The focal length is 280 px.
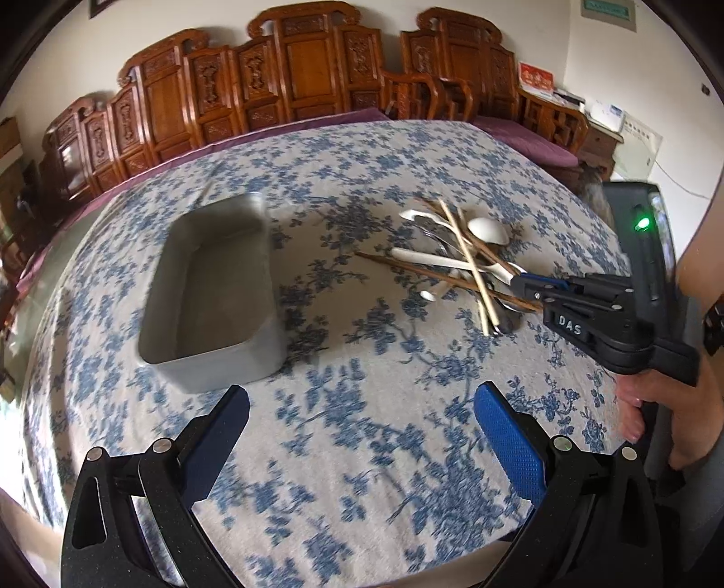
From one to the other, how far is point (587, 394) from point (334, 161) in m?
0.502

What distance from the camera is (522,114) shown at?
43.11 inches

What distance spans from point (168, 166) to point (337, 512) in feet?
4.443

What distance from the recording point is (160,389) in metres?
0.199

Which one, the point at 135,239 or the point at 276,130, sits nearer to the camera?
the point at 135,239

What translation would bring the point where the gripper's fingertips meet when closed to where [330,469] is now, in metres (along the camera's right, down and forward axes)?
(-0.021, 0.076, 0.036)

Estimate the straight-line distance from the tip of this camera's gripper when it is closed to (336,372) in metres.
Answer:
0.085

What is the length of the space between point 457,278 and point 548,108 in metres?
1.448

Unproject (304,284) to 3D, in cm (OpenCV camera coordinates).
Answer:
(-5.6, -2.3, 26.9)

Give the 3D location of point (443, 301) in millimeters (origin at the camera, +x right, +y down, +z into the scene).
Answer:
(76, -6, 251)

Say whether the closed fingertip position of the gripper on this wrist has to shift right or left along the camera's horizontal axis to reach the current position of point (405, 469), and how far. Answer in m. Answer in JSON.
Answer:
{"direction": "right", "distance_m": 0.030}

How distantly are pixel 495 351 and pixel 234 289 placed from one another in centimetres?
25.7

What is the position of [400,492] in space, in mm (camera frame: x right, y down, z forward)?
(26, 123, 155)

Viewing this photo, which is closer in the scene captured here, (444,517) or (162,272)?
(444,517)

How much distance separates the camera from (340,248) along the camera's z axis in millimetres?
299

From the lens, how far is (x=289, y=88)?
93.8 cm

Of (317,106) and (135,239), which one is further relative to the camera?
(317,106)

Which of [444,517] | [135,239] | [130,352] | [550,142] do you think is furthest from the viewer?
[550,142]

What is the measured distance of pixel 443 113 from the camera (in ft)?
2.273

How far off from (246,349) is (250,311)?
8.7 cm

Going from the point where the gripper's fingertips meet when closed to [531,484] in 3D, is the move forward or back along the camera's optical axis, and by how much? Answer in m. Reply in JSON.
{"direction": "back", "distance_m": 0.072}

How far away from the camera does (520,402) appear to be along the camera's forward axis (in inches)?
7.38

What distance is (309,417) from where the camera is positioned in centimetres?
19.0

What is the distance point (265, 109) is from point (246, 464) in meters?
1.349

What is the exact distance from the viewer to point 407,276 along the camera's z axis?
0.272 m

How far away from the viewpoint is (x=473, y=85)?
0.638 metres

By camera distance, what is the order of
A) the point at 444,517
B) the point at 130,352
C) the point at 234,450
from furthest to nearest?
1. the point at 130,352
2. the point at 234,450
3. the point at 444,517
